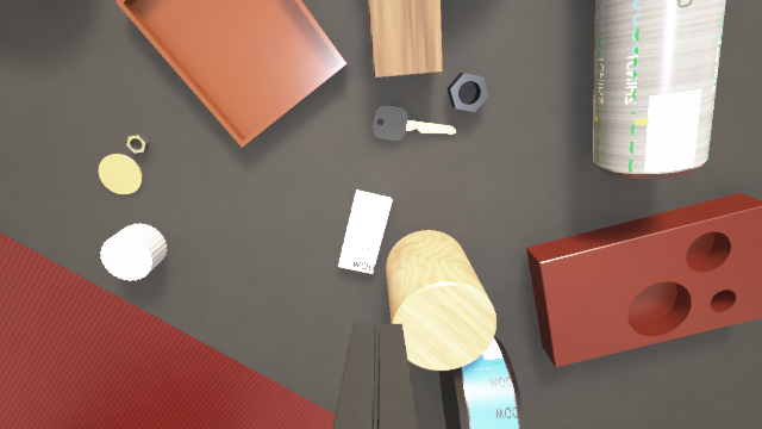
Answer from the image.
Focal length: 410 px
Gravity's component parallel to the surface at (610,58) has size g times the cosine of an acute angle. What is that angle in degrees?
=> 14
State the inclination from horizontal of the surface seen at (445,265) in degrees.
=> 90
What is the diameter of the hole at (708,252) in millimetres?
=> 28
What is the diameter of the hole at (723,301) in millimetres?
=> 17
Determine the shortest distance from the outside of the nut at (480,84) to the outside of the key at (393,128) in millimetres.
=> 10
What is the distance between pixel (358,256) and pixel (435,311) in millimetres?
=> 73
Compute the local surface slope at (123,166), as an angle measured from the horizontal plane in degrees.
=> 0
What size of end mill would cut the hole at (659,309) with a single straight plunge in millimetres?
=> 41
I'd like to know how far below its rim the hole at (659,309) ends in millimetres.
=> 13
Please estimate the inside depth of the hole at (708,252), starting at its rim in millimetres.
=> 13
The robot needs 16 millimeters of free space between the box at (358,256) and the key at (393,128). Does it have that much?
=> yes
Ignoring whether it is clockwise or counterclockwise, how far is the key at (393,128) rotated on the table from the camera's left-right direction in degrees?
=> 8
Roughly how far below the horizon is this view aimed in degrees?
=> 70
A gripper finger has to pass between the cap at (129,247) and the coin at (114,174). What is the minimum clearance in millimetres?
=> 19
